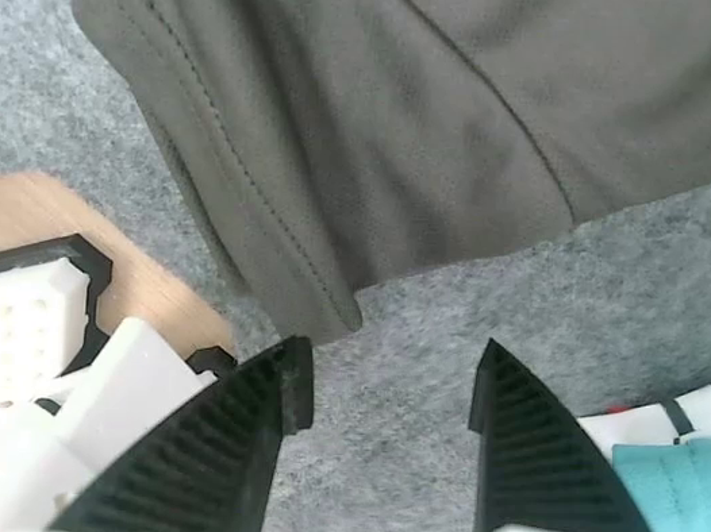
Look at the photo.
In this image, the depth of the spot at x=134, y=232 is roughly 0.173 m.
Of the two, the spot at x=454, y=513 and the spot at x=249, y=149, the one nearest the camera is the spot at x=249, y=149.
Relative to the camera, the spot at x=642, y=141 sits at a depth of 0.160 m.
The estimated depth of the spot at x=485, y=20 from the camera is 0.146 m.
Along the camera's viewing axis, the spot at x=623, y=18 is 0.145 m out.
